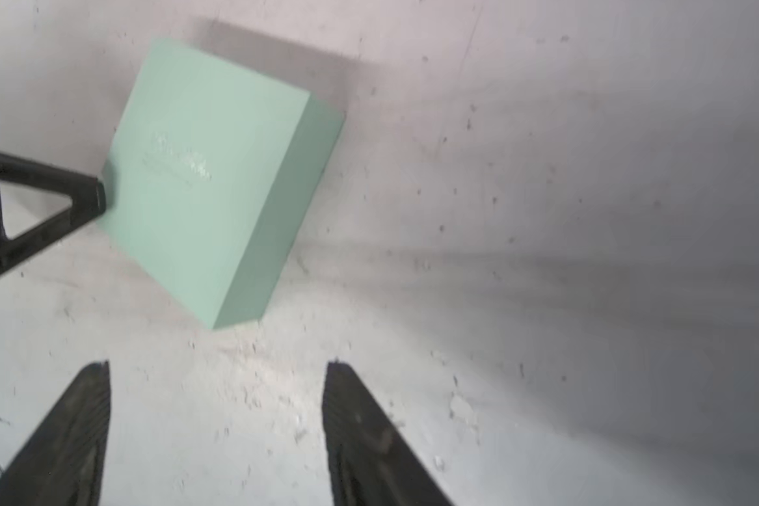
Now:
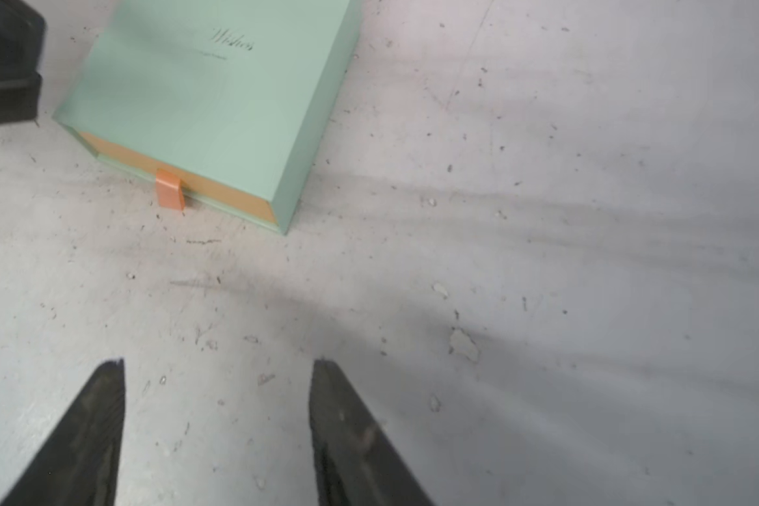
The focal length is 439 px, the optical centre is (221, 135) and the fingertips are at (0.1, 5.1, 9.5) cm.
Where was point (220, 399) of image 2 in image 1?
[269, 449]
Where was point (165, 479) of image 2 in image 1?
out of view
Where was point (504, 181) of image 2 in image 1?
[498, 238]
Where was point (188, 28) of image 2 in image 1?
[170, 150]
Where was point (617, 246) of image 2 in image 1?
[619, 304]
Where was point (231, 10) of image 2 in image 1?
[199, 131]
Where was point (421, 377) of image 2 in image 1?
[426, 438]
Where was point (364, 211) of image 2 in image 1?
[365, 279]
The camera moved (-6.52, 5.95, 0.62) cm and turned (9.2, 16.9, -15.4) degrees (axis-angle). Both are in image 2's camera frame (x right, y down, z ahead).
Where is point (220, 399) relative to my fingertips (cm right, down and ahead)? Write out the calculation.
Match in image 1: (269, 449)
Lens distortion: small
Without the rotation = (269, 449) rotated by (-9.2, -16.9, 15.4) degrees = (23, 571)
Disparity in x = 23 - 220 = -197 px
Pixels from centre = 23 - 221 = -198 px
Depth = (focal length · move right - pixels from centre · move ahead) / disparity = (439 · (-6.52) - (-198) · 0.62) / (-197) = (-2862.28 - (-122.76)) / (-197) = -2739.52 / (-197) = 13.9 cm
Right of the camera ≈ 0.0 cm
Down from the camera ≈ 7.8 cm
Offset = (right, down, depth) - fingertips = (0.0, 7.8, 13.9) - (0.1, 5.1, 9.5) = (-0.1, 2.7, 4.4) cm
Would closing now pinch that exact spot? no
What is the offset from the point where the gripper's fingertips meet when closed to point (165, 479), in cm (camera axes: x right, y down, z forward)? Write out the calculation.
Match in image 1: out of view, so can't triangulate
Depth ≈ 14.0 cm
Right of the camera ≈ -1.8 cm
Down from the camera ≈ 10.3 cm
Offset = (right, down, depth) - fingertips = (-1.8, 10.3, 14.0) - (0.1, 5.1, 9.5) = (-1.9, 5.2, 4.5) cm
Would closing now pinch that exact spot? no
